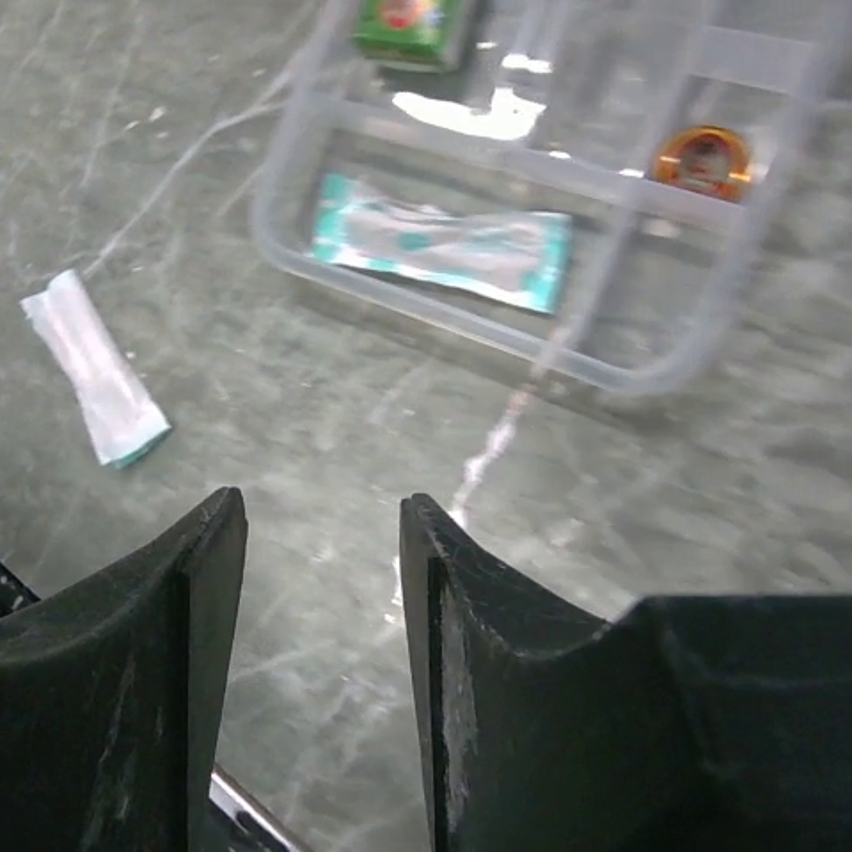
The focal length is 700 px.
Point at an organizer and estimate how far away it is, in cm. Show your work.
Pixel: (570, 93)
Edges: (312, 38), (773, 211)
Apparent size = √((773 - 312)² + (211 - 38)²) = 492 px
Physical size ≈ 17.5 cm
Distance from the camera = focal length · physical size / apparent size = 700 · 17.5 / 492 = 24.9 cm
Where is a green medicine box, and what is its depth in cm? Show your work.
Pixel: (400, 34)
Edges: (354, 35), (467, 35)
Apparent size = 467 - 354 = 113 px
Physical size ≈ 3.9 cm
Distance from the camera = focal length · physical size / apparent size = 700 · 3.9 / 113 = 24.2 cm
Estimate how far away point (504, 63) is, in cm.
24.0
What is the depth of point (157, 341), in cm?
29.1
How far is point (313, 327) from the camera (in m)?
0.265
